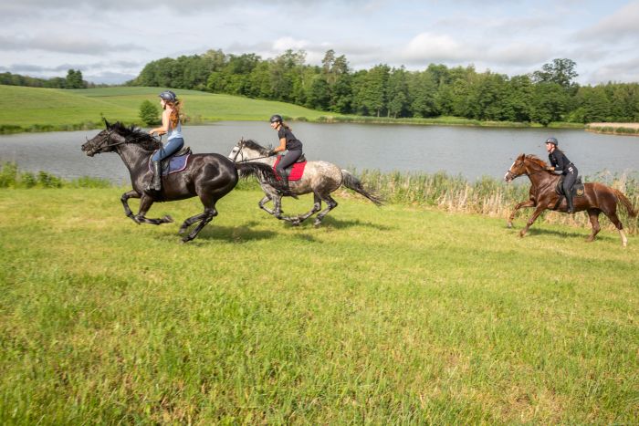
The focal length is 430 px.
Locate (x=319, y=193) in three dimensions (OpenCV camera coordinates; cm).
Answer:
(-1, -56, 1244)

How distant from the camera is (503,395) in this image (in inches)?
171

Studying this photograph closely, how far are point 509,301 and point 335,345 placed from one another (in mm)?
3575

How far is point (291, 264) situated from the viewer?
8.09 metres

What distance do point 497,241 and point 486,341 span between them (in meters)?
8.34

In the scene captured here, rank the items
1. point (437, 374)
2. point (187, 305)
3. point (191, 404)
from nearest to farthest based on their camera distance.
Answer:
point (191, 404), point (437, 374), point (187, 305)

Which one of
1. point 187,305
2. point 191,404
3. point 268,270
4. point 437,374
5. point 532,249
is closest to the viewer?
point 191,404

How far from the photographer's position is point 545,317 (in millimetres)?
6477

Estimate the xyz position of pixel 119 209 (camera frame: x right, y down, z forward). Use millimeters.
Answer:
(-5954, -109, 12727)

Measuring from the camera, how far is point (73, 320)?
4.77m

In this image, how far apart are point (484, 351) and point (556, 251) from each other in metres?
8.58

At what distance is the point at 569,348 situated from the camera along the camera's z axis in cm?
536

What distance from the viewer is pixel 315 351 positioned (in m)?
4.65

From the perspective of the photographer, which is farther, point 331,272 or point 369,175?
point 369,175

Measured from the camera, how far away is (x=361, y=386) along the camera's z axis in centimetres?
409

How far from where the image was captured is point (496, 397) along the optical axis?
14.0ft

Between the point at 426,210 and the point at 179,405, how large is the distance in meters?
16.5

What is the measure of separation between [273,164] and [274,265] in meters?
4.71

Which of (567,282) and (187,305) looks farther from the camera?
(567,282)

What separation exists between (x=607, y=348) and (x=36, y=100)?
276 feet

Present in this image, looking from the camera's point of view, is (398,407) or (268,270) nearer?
(398,407)

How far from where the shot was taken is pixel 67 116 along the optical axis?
63.3 meters

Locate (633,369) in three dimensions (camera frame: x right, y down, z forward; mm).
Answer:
(3609, 1807, 4930)
